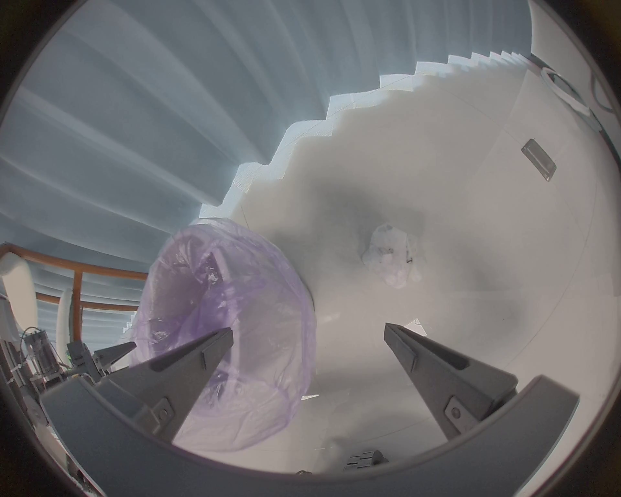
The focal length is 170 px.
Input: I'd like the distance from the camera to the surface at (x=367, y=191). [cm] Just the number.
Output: 35.1
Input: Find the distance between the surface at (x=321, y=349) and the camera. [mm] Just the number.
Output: 313
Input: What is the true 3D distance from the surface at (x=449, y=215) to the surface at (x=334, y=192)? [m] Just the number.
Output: 0.258
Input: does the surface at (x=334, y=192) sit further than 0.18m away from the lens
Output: Yes
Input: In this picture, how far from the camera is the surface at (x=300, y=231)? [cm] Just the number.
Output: 39.5
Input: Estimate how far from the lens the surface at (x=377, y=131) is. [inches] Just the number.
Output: 14.8
